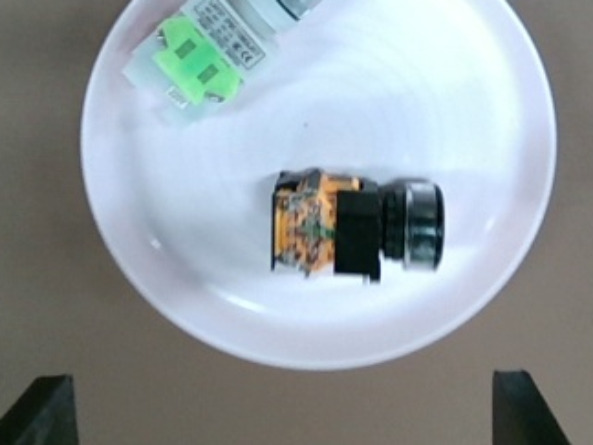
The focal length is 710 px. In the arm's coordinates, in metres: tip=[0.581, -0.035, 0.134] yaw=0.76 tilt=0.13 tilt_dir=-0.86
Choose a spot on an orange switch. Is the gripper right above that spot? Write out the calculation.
Orange switch: at (357, 222)
Going straight down, the gripper lands at: (300, 207)
Gap right in the picture: about 0.022 m
Gap up in the picture: about -0.006 m
Picture right, in the arm's axes = (cos(yaw), sin(yaw)) = (cos(0.76), sin(0.76)) = (0.725, 0.689)
Picture up, in the arm's axes = (-sin(yaw), cos(yaw)) = (-0.689, 0.725)
Move = gap right * picture right + gap up * picture up = 0.022 * (0.725, 0.689) + (-0.006) * (-0.689, 0.725) = (0.020, 0.011) m
Goal = tip + move = (0.581, -0.035) + (0.020, 0.011) = (0.601, -0.024) m
Length of the move = sqrt(0.020^2 + 0.011^2) = 0.023 m
Lined up (within 0.02 m)? 0.023 >= 0.02, so no
